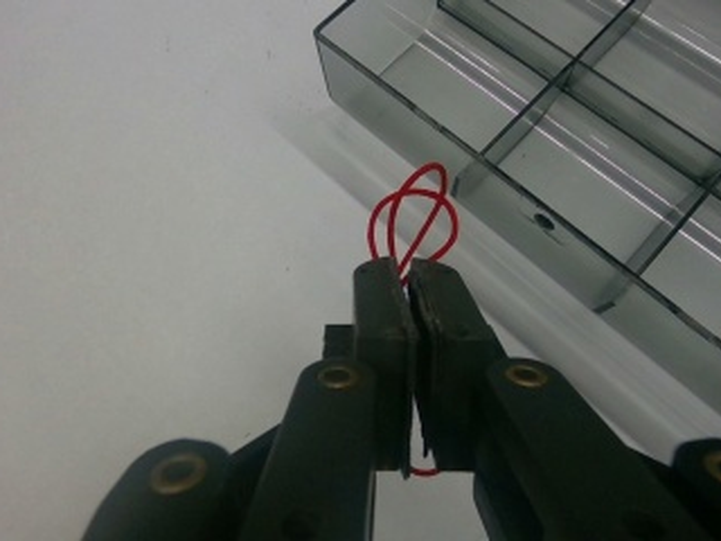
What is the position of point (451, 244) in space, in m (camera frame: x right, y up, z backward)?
(0.032, 0.009, -0.173)

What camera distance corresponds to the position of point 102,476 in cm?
16.1

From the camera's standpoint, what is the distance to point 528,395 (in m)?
0.066

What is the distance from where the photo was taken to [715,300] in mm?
161

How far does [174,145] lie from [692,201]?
192mm

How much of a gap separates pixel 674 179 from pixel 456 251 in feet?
0.263

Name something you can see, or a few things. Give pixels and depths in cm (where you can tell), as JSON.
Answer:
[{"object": "red band", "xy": [413, 222]}, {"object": "tray", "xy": [611, 158], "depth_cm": 17.7}]

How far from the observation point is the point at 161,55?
0.687 feet

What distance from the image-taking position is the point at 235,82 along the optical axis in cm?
20.3

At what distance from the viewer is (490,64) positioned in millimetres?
192

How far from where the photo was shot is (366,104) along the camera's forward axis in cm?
16.6

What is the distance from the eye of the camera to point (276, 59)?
204mm

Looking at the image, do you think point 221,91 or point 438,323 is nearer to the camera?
point 438,323

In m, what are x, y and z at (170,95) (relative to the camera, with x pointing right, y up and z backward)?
(-0.079, 0.073, -0.203)

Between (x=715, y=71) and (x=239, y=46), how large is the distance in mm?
190

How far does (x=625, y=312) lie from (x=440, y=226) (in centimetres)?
6.6

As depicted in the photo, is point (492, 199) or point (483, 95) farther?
point (483, 95)

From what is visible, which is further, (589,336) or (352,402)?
(589,336)
